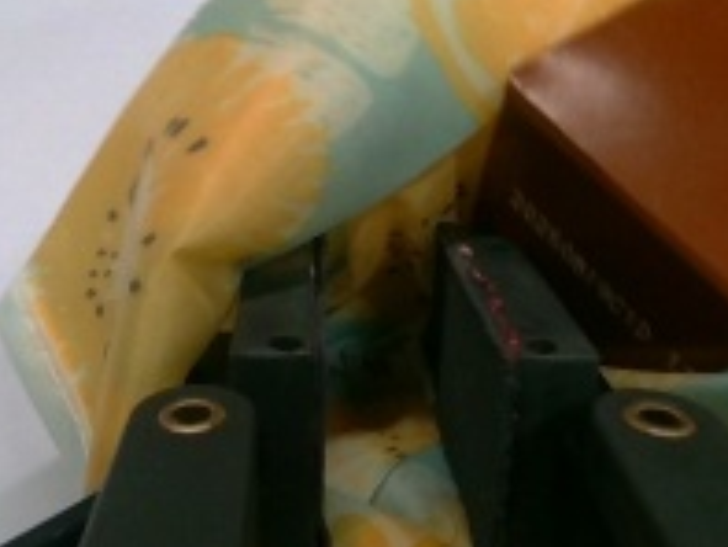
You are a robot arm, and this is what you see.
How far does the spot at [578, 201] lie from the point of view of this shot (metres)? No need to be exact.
0.09 m
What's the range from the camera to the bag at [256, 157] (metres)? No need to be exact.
0.08 m
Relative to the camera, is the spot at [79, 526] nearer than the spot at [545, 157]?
yep
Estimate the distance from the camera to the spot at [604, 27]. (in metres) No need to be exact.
0.10 m
